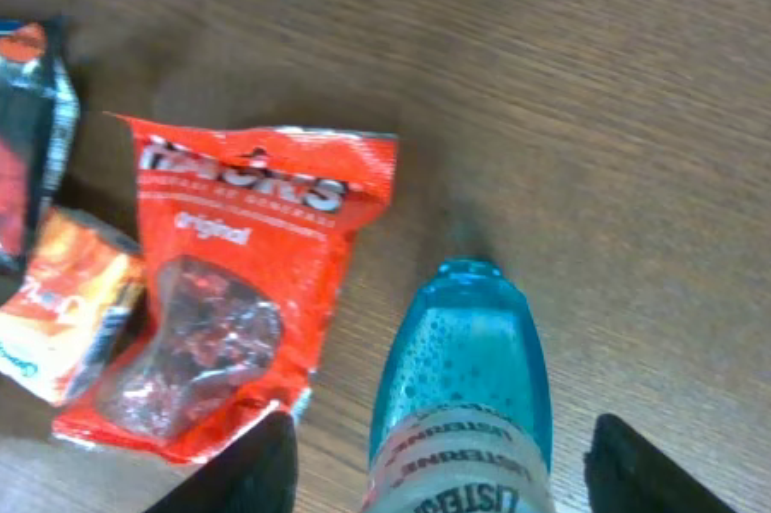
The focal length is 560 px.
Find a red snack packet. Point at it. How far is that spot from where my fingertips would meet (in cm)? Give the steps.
Where the fingertips would meet: pixel (438, 443), depth ≈ 9.5 cm
Red snack packet: pixel (260, 197), depth ≈ 22.4 cm
Ahead = object depth - fingertip depth = 22.4 - 9.5 = 12.9 cm
Right of the fingertips ≈ -7.2 cm
Down from the fingertips ≈ -5.2 cm
Total distance = √(ahead² + right² + down²) = √(12.9² + (-7.2)² + (-5.2)²) = 15.7 cm
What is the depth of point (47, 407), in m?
0.272
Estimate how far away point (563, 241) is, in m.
0.241
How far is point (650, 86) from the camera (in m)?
0.238
